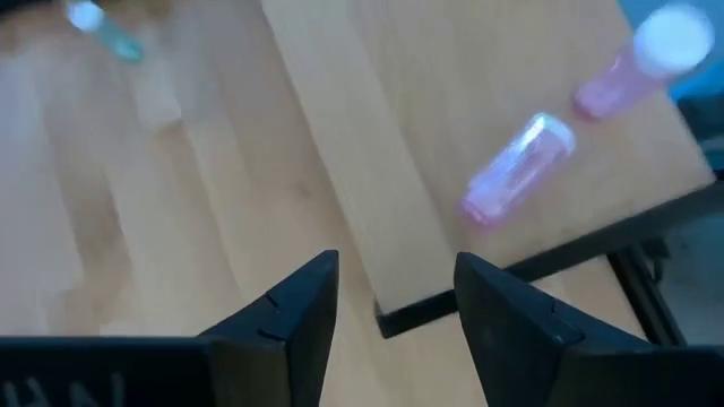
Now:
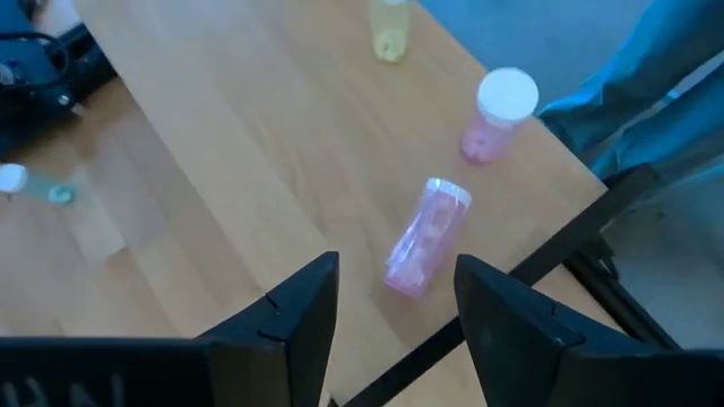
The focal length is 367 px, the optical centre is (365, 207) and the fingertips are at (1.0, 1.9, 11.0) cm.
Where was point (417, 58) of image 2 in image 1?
out of view
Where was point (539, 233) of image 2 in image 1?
[628, 205]
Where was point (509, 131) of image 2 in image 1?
[656, 82]
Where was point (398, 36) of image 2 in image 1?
out of view
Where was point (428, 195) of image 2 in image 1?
[532, 130]
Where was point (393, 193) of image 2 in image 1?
[490, 122]
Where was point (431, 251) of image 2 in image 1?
[516, 188]
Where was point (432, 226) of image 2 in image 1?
[527, 163]
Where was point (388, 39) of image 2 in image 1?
out of view
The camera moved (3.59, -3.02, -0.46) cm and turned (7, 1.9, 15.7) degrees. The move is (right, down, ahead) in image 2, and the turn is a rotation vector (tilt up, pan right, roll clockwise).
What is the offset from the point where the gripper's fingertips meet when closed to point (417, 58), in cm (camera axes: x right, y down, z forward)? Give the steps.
Same point in image 1: out of view, so can't triangulate
Estimated depth ≈ 24.5 cm
Right of the camera = (x - centre x) · depth / focal length = (417 - 365) · 24.5 / 367 = 3.5 cm
Down from the camera = (y - centre y) · depth / focal length = (58 - 207) · 24.5 / 367 = -9.9 cm
From the fingertips = (right, down, depth) - fingertips = (3.5, -9.9, 24.5) - (1.0, 1.9, 11.0) = (2.5, -11.8, 13.5) cm
Would closing now pinch that exact spot? no
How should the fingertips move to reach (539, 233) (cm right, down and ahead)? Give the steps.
Same point in image 1: (628, 205)
Lens distortion: small
With the camera's turn undone = (628, 205) rotated by (-7, -1.9, -15.7) degrees = (605, 181)
Parallax in x = 605 - 539 = 66 px
Pixels from centre = 605 - 365 = 240 px
Depth = (focal length · move right - pixels from centre · move ahead) / parallax = (367 · 3.59 - 240 · (-0.46)) / 66 = (1317.53 - (-110.4)) / 66 = 1427.93 / 66 = 21.6 cm
Right of the camera = (x - centre x) · depth / focal length = (539 - 365) · 21.6 / 367 = 10.2 cm
Down from the camera = (y - centre y) · depth / focal length = (233 - 207) · 21.6 / 367 = 1.5 cm
From the fingertips = (right, down, depth) - fingertips = (10.2, 1.5, 21.6) - (1.0, 1.9, 11.0) = (9.2, -0.4, 10.6) cm
Would closing now pinch that exact spot? no
